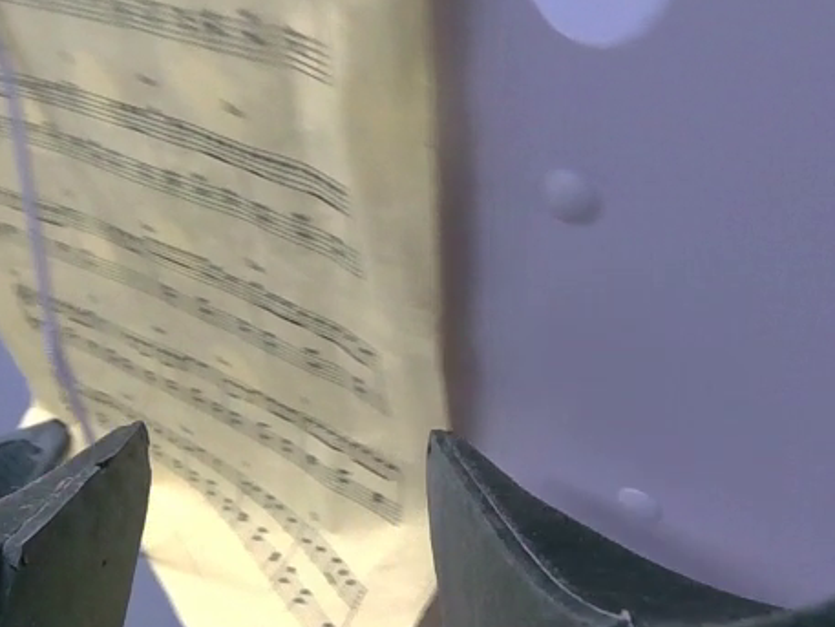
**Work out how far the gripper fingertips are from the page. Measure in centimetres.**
That's about 7.7 centimeters.

